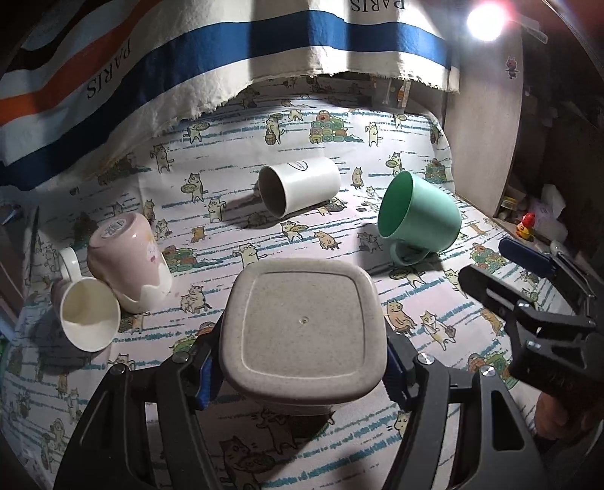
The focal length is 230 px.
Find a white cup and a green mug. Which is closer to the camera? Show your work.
White cup: pixel (294, 186), depth ≈ 30.9 cm
Green mug: pixel (422, 220), depth ≈ 23.1 cm
Compare the depths: 23.1 < 30.9
Answer: green mug
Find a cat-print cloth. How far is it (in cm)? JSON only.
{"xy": [191, 179], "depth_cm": 34.8}
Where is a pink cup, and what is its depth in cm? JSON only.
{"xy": [124, 256], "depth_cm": 17.4}
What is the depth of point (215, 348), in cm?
8.7
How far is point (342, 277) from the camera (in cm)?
10.3
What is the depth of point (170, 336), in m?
0.193
